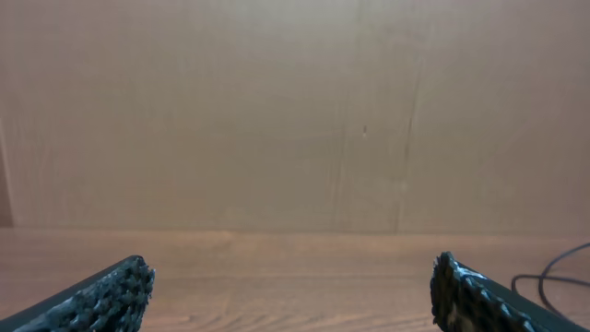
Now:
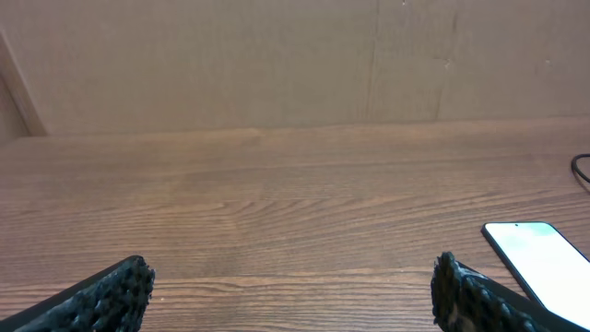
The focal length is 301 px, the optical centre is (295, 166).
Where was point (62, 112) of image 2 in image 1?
[37, 204]
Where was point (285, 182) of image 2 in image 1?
[252, 294]
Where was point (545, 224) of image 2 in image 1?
out of view
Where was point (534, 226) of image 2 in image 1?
out of view
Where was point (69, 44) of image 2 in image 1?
[63, 145]
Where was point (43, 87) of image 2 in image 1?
[26, 180]
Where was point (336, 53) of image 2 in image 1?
[307, 169]
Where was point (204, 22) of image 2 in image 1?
[192, 137]
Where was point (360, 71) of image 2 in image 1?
[328, 186]
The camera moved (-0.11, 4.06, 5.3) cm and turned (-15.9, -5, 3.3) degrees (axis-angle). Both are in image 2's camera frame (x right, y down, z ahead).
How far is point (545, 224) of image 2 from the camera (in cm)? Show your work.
In image 1: out of view, so can't triangulate
Depth ≈ 33.4 cm
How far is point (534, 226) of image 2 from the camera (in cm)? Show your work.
In image 1: out of view, so can't triangulate
Depth ≈ 33.3 cm
